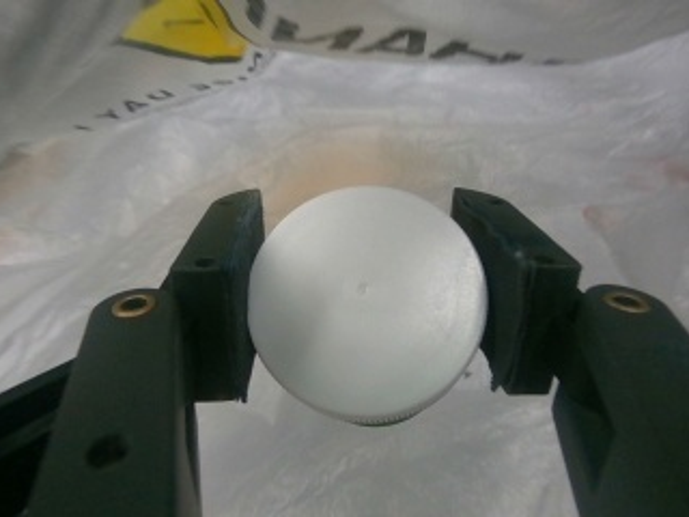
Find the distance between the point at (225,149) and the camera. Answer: 285 mm.
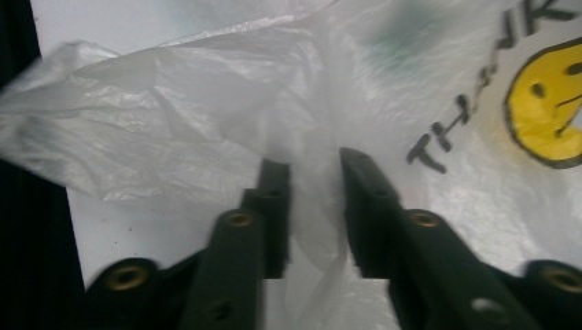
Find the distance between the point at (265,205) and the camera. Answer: 80 mm.
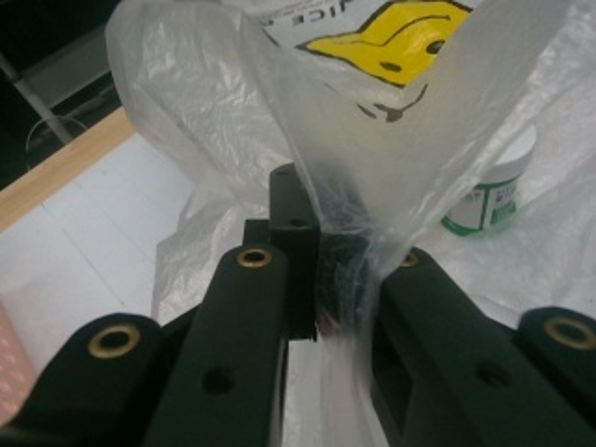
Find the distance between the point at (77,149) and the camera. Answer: 396 mm.
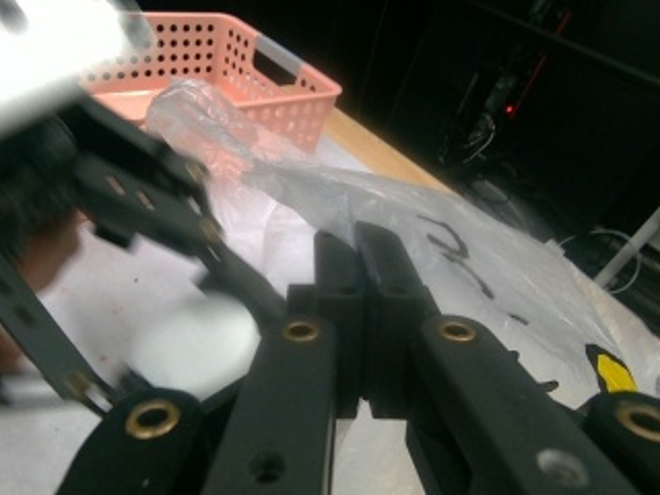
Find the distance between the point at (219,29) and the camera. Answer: 512 mm.
